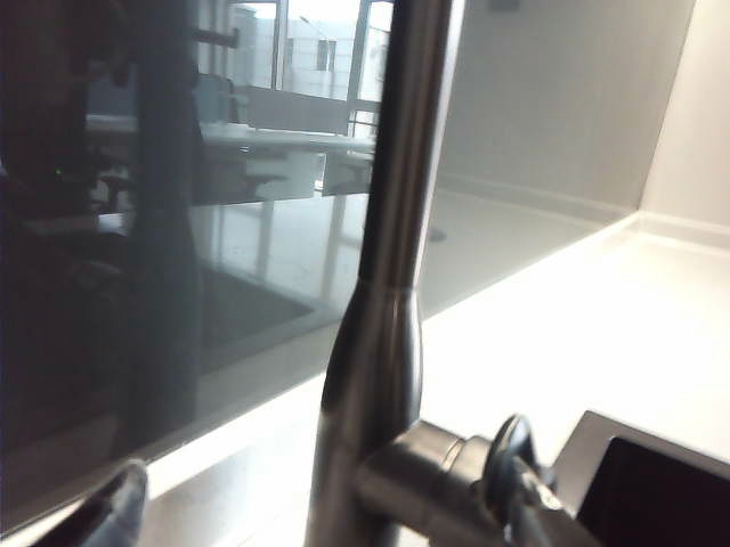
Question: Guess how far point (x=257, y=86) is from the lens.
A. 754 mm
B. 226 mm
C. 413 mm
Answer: B

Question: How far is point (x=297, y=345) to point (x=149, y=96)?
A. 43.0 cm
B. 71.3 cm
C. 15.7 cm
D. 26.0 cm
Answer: C

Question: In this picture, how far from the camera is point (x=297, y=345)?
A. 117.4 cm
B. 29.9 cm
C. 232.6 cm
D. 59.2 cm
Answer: B

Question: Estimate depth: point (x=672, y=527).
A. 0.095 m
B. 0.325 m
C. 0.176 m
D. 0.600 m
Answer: B

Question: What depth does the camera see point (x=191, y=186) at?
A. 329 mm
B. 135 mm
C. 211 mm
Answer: C

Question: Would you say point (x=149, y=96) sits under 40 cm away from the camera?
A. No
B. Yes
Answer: B

